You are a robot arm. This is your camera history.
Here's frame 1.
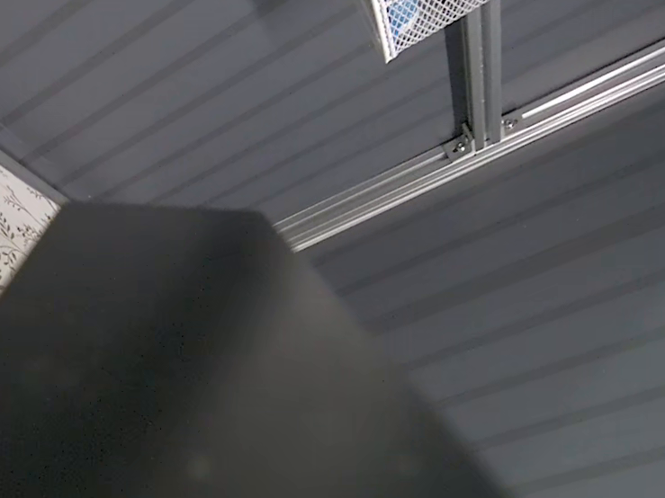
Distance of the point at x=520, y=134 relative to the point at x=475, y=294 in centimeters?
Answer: 19.8 centimetres
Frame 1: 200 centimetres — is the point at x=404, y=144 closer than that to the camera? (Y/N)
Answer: Y
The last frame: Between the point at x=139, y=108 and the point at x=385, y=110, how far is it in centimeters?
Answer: 30.3 centimetres
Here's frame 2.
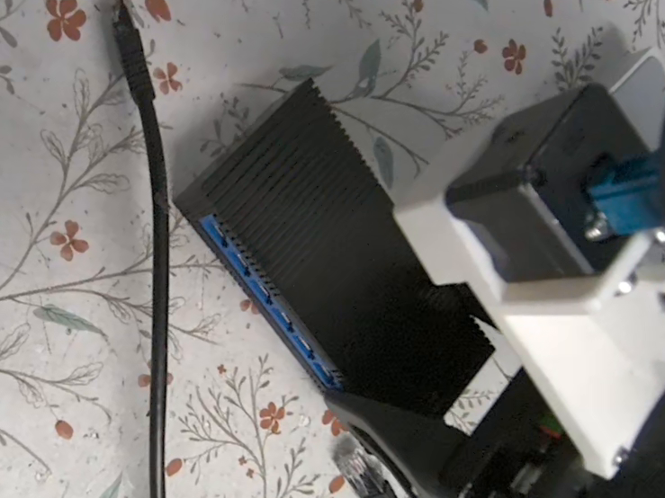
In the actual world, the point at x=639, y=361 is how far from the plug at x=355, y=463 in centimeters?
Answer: 12.5 centimetres
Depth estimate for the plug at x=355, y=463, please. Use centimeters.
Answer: 28.3 centimetres
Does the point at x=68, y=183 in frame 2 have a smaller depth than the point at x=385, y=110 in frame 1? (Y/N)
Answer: Y
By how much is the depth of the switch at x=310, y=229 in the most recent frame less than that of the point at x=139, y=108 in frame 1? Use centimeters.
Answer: 37.5 centimetres
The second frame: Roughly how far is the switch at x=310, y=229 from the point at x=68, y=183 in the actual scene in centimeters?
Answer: 9.7 centimetres
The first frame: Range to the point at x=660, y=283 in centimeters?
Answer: 81.3 centimetres
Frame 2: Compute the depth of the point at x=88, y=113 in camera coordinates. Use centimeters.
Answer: 23.0 centimetres
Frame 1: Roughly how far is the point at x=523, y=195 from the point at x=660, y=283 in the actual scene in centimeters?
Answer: 17.5 centimetres
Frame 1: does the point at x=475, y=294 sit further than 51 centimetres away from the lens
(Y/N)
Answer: Y
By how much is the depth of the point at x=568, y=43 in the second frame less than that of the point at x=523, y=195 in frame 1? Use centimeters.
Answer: 48.9 centimetres
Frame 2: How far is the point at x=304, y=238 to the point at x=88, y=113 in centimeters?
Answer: 9.7 centimetres
